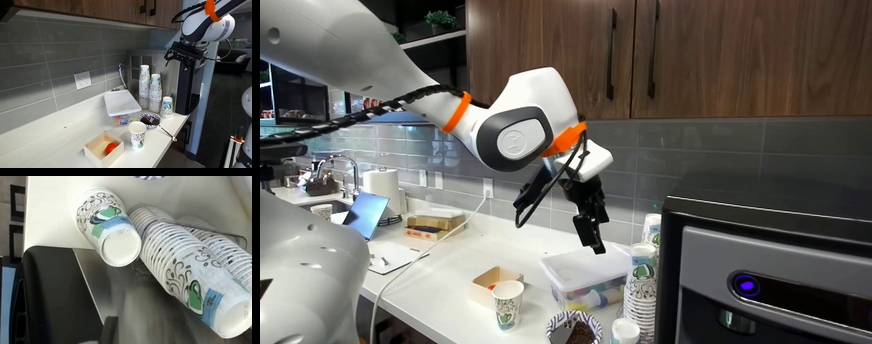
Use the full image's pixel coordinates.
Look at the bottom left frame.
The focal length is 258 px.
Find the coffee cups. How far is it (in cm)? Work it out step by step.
Position in the image: (108, 225)
Edge pixels: (89, 243), (126, 213)
Size in the image = √((126 − 89)² + (243 − 213)²) = 48 px
True size ≈ 6.8 cm
Depth = focal length × true size / size in the image = 258 × 6.8 / 48 = 36.5 cm
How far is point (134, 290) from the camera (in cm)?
44.1
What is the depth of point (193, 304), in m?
0.32
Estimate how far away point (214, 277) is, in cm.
31.0
